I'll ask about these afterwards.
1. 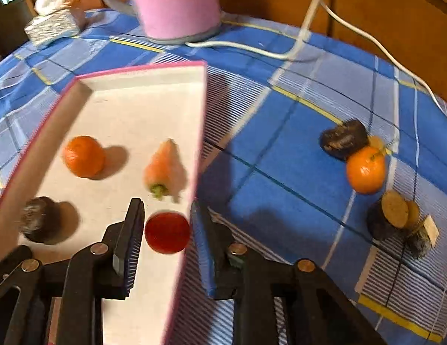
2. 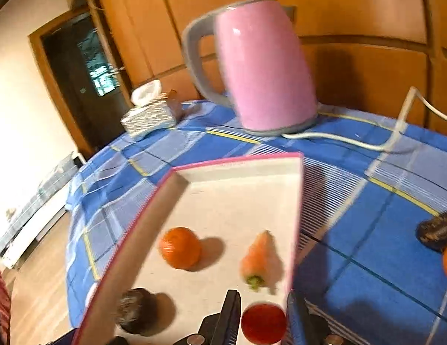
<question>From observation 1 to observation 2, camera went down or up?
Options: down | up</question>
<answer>up</answer>
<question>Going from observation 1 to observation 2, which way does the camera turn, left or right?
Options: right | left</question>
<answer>left</answer>
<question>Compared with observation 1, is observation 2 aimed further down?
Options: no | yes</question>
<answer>no</answer>
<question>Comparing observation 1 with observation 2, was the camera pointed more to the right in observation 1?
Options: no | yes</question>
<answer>yes</answer>
